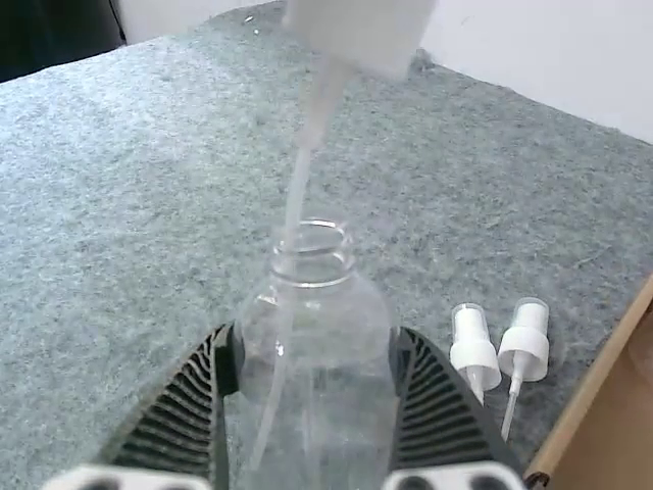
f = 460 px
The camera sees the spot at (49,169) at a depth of 38.2 cm.
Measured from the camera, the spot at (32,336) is 26.8 cm away.
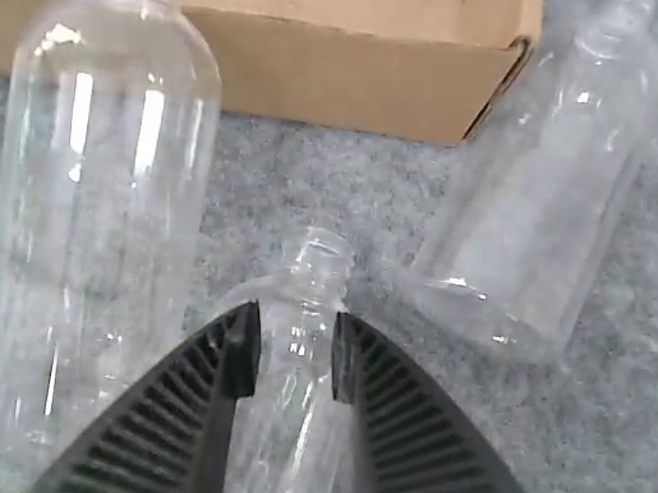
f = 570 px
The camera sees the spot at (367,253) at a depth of 16.2 cm.
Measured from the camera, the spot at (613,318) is 16.1 cm away.
